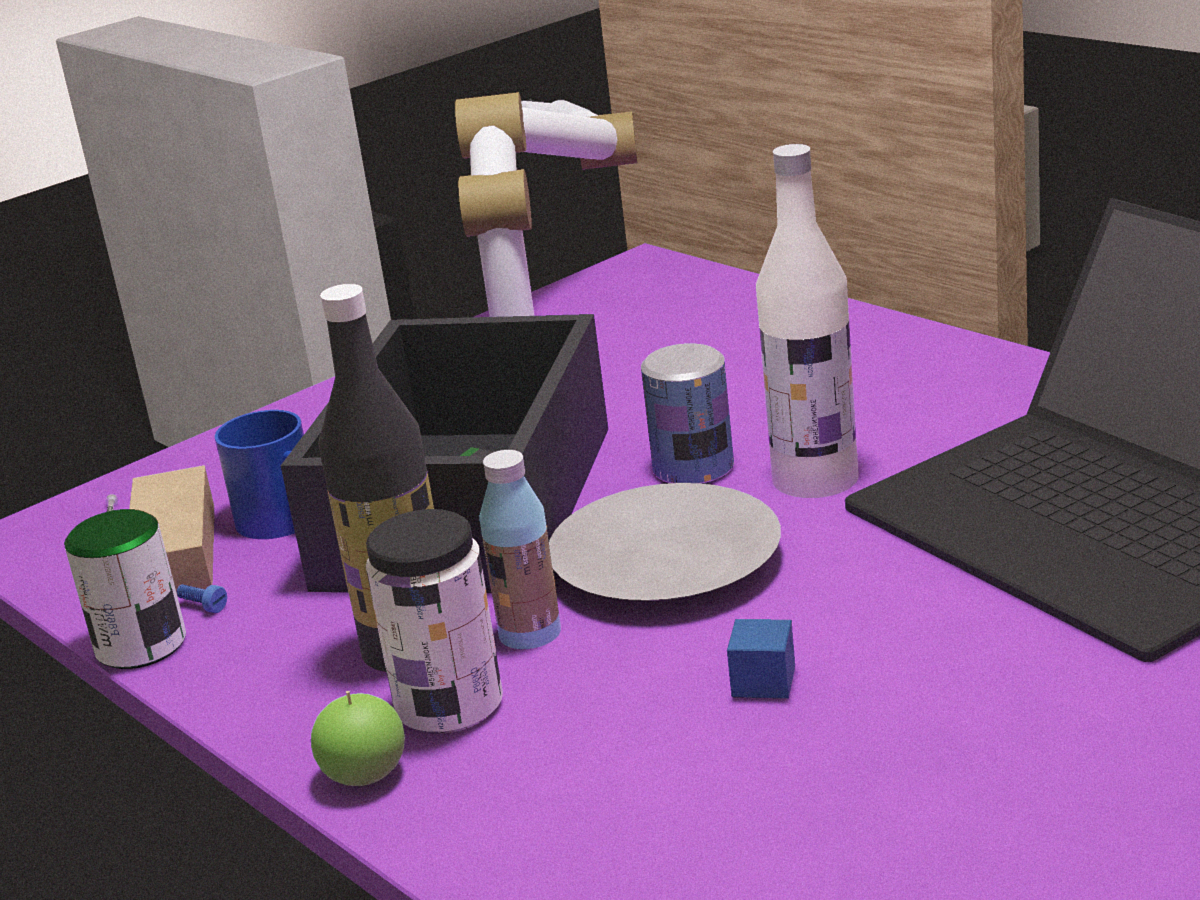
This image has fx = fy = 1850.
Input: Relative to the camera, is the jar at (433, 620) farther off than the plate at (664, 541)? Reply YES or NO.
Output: NO.
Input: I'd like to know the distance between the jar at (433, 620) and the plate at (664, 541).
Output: 1.0 feet.
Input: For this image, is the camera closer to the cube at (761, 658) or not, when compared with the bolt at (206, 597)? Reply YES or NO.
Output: YES.
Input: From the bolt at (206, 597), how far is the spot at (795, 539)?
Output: 1.6 feet.
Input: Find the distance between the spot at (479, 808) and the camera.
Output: 4.1 feet.
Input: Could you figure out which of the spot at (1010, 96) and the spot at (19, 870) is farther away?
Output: The spot at (19, 870).
